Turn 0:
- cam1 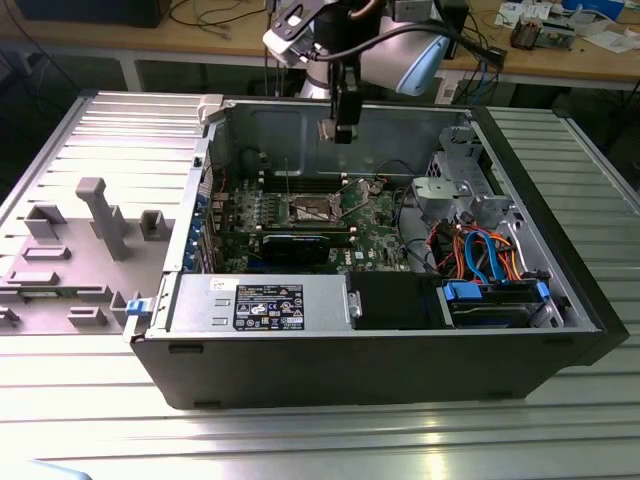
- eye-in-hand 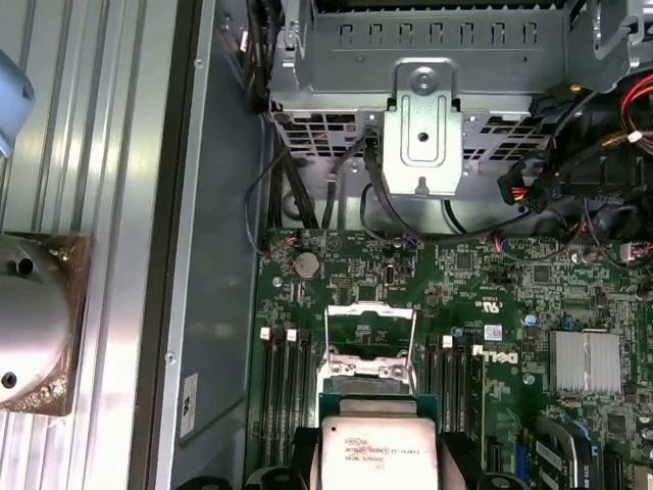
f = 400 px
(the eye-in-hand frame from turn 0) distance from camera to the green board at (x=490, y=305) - 0.31 m
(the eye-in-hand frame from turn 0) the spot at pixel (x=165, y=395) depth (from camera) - 0.17 m
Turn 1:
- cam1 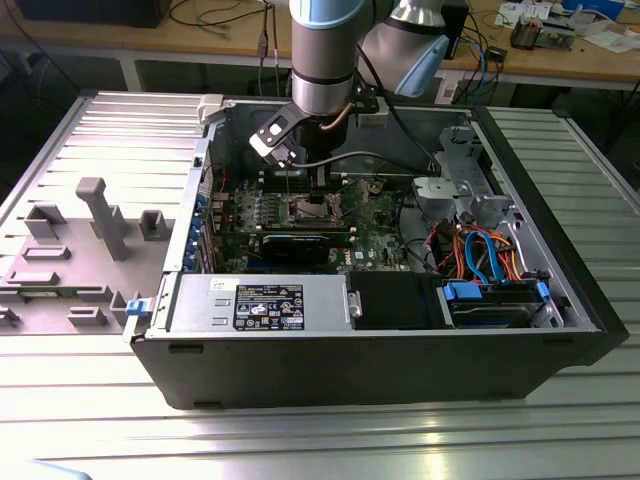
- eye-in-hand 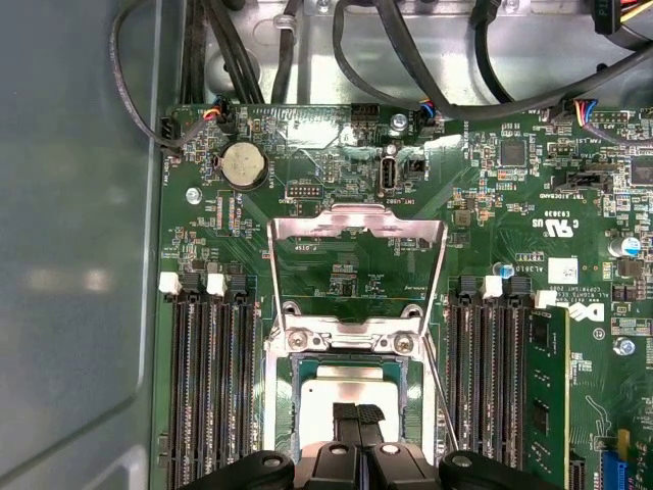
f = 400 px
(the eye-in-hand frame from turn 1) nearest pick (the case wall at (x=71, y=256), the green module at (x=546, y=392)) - the case wall
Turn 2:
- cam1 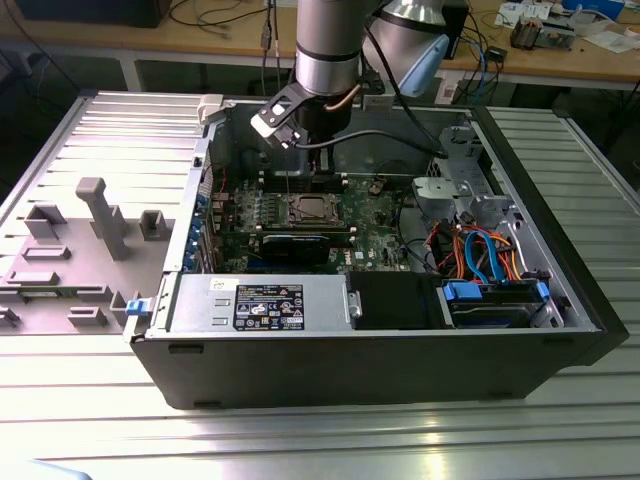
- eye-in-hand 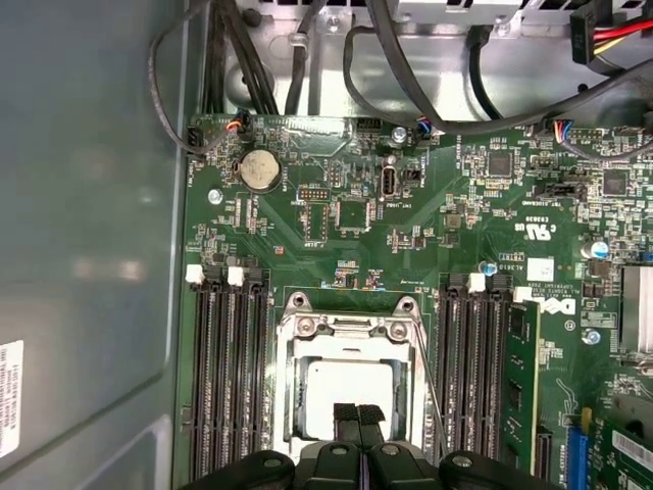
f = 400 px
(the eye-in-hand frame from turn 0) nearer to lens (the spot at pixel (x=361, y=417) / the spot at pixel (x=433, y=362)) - the spot at pixel (x=361, y=417)
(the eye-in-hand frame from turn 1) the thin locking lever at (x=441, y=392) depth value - 0.18 m
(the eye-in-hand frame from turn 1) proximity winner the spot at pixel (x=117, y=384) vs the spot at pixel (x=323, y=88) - the spot at pixel (x=117, y=384)
